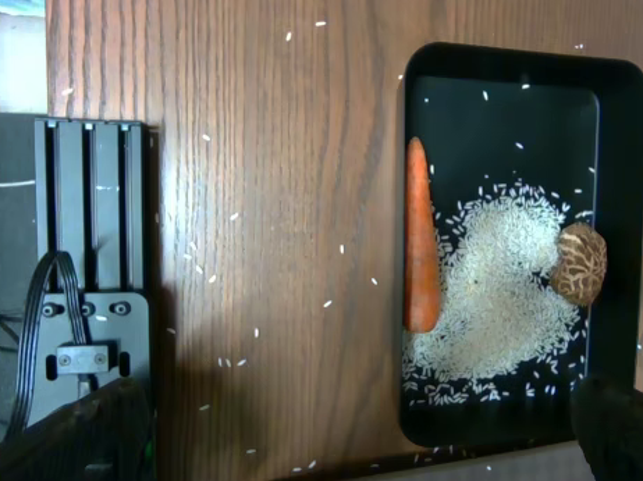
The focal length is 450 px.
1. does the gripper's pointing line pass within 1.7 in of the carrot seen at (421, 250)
no
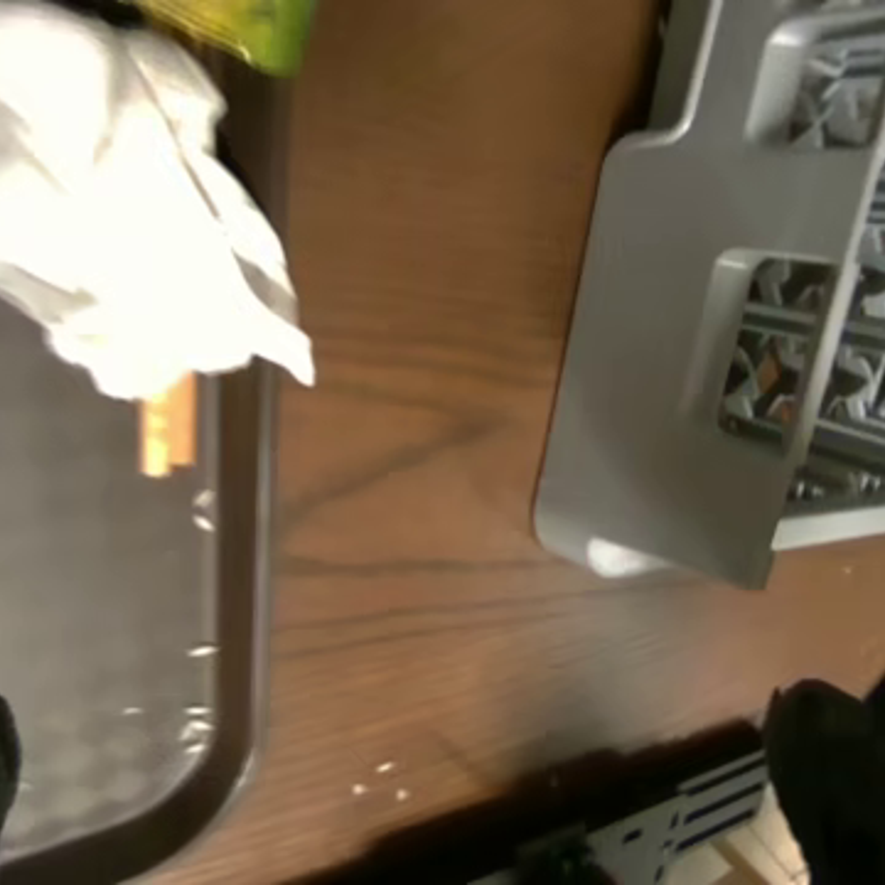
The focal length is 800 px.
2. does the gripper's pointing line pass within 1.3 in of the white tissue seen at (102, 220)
no
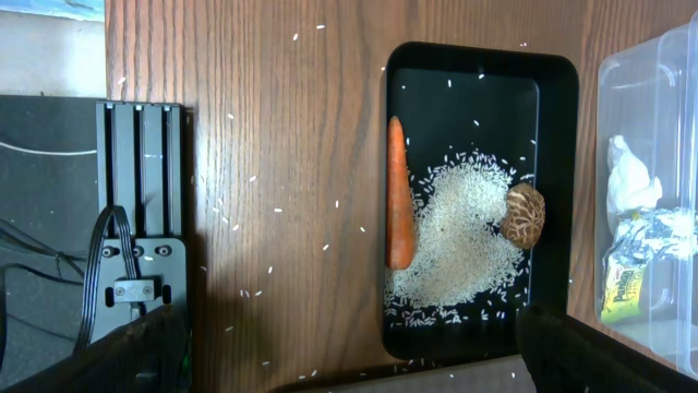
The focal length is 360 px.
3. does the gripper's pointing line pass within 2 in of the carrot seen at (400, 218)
no
